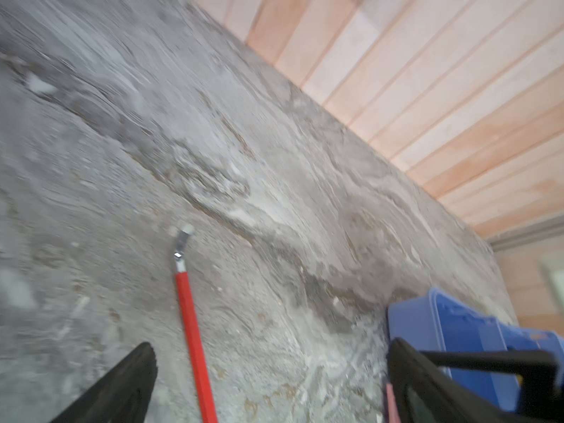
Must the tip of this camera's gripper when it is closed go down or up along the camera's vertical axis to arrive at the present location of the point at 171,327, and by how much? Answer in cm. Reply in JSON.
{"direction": "down", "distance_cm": 4.1}

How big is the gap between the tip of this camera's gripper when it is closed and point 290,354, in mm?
180

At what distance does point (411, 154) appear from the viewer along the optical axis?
0.61 metres

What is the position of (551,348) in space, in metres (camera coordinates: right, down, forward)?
(0.361, 0.172, 0.332)

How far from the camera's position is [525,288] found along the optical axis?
69.2cm

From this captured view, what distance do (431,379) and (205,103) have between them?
354mm

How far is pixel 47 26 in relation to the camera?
0.813 feet

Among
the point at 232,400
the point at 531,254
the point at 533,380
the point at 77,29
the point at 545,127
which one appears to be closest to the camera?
the point at 533,380

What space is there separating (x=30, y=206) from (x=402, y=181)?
2.106 ft

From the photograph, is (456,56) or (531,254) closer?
(456,56)

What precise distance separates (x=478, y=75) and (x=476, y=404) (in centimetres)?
59.5

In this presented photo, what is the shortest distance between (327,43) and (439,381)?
0.53m

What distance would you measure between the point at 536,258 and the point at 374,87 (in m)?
0.67

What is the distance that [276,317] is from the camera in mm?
258

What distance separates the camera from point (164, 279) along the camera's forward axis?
0.21 metres

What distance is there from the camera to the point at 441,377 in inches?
2.84

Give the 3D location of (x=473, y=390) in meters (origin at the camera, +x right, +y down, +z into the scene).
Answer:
(0.251, 0.221, 0.319)

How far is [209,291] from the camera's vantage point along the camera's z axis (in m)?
0.23

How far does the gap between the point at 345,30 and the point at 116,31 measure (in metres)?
0.37

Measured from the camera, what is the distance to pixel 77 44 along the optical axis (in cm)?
25.9

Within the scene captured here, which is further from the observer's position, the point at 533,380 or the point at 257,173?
the point at 257,173

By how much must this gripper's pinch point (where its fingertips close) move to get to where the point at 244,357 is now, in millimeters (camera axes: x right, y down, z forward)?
(-31, 77, 130)

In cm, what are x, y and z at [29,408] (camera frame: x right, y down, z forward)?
(-15.9, 11.6, 13.8)

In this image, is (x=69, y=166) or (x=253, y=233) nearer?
(x=69, y=166)

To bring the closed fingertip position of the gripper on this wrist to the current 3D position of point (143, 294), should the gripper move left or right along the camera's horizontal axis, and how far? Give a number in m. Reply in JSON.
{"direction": "left", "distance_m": 0.114}

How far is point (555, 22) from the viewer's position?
41.2cm

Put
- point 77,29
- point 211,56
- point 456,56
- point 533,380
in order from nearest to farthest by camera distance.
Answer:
point 533,380 → point 77,29 → point 211,56 → point 456,56
